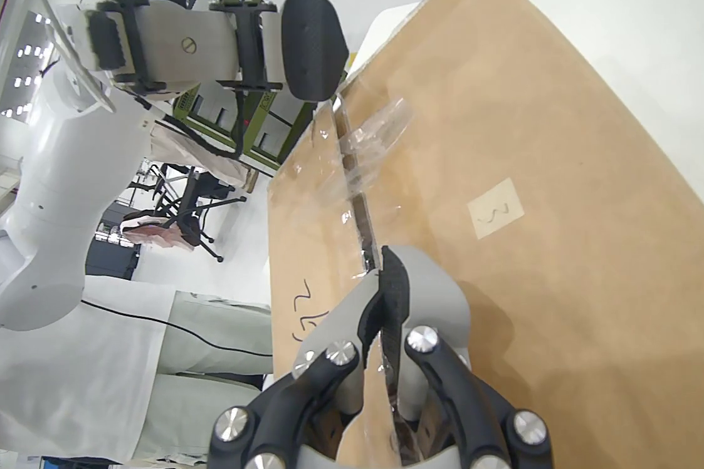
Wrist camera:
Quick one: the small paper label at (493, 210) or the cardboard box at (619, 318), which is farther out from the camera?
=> The small paper label is more distant.
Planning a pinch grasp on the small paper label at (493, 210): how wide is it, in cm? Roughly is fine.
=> Close to 2 cm.
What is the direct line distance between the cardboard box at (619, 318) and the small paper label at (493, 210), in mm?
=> approx 58 mm
